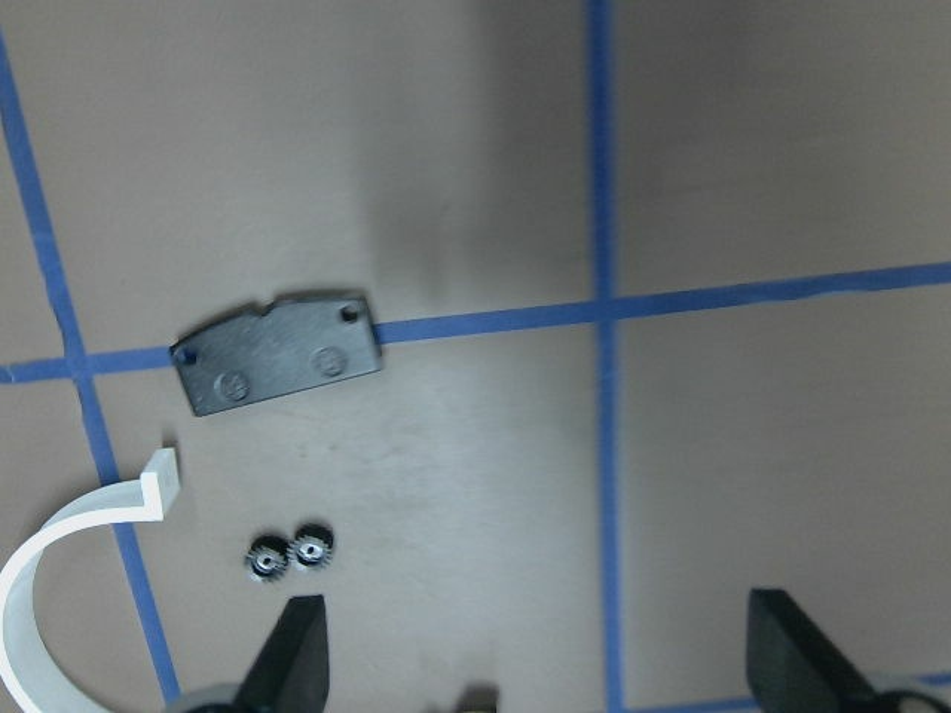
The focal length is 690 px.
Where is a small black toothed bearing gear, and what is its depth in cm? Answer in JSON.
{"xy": [312, 545], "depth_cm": 34.7}
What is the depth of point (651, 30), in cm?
28.1
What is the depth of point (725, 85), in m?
0.289
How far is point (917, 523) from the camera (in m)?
0.358
